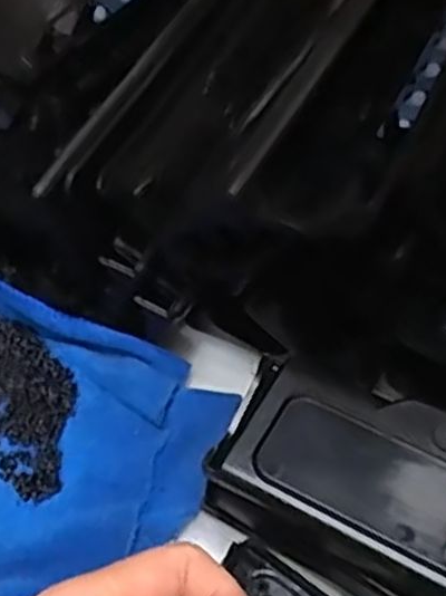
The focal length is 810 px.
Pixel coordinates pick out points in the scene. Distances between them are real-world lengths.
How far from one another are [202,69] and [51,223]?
10.6 centimetres

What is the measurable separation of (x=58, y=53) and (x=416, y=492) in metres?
0.24

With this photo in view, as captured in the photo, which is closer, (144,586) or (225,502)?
(144,586)

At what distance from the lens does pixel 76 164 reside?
33.8cm

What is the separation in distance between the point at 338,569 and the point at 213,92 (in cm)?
22.0

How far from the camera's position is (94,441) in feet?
1.21

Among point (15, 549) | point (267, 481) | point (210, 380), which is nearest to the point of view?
point (267, 481)

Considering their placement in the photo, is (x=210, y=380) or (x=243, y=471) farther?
(x=210, y=380)

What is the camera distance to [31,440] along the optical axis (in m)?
0.37

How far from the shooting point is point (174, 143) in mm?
365

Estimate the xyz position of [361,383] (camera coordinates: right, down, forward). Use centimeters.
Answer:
(6.3, 3.9, 37.3)

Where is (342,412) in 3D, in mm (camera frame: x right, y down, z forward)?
(46, 44, 315)

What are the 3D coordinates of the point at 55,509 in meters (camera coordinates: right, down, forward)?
(-0.072, 0.091, 0.347)

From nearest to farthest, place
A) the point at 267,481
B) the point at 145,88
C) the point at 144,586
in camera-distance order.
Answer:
1. the point at 144,586
2. the point at 267,481
3. the point at 145,88

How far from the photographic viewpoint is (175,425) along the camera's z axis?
0.37 m

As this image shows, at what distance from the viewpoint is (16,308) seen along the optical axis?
15.26 inches

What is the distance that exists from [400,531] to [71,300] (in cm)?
17.9

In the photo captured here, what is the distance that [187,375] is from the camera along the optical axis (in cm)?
39.4

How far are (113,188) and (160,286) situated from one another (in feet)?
0.17

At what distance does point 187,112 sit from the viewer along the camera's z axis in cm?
37.3

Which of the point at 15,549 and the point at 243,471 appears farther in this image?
the point at 15,549

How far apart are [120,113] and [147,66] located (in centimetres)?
2.9

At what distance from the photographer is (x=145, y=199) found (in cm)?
35.6
